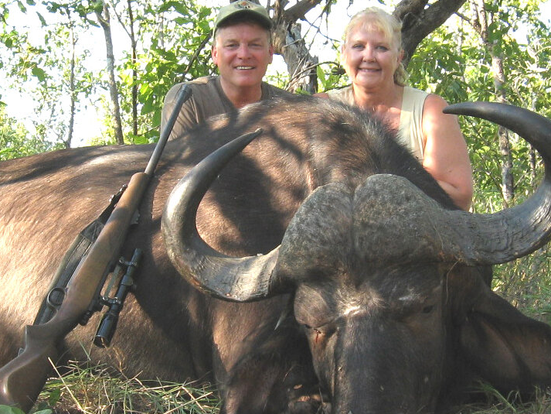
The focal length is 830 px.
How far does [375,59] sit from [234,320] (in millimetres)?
1889

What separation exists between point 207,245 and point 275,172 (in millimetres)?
786

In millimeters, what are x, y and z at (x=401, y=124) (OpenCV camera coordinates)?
(783, -510, 5155)

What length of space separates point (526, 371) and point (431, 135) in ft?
4.96

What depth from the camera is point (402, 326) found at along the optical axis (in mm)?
3530

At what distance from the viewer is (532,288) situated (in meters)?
6.20

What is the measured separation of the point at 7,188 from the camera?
5.49 m

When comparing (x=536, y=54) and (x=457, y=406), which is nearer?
(x=457, y=406)

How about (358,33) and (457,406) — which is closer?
(457,406)

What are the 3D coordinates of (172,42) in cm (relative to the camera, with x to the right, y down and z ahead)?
(-206, -329, 1648)

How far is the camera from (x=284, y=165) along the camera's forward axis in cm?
451

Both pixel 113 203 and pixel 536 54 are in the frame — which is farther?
pixel 536 54

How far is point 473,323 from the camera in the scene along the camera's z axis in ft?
14.0

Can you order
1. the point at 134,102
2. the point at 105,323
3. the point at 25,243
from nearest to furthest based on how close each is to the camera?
the point at 105,323 → the point at 25,243 → the point at 134,102

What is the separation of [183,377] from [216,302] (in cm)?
48

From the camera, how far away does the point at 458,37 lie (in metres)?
11.0

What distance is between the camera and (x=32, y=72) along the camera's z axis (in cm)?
740

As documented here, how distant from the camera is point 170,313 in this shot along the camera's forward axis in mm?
4646

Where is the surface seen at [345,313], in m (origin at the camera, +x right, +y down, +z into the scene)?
(0.30, 0.45, 3.52)

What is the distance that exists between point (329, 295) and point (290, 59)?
14.0 feet

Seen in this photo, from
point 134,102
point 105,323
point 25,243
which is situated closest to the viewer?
point 105,323

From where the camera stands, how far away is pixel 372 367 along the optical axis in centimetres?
334

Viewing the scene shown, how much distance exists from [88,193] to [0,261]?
2.28 feet
